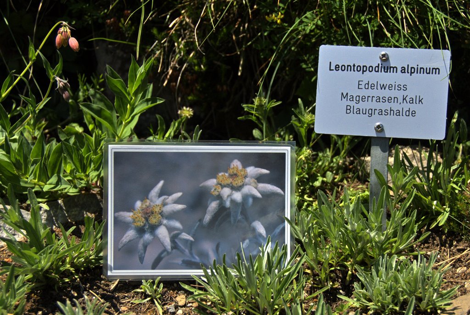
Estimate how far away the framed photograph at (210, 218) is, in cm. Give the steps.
Opposite edges: (103, 211), (293, 210)
Physical span ≈ 21.4 cm
Apparent span = √((293 - 103)² + (211 - 210)²) = 190 px
Focal length ≈ 910 px
Depth = focal length × physical span / apparent span = 910 × 21.4 / 190 = 102.5 cm
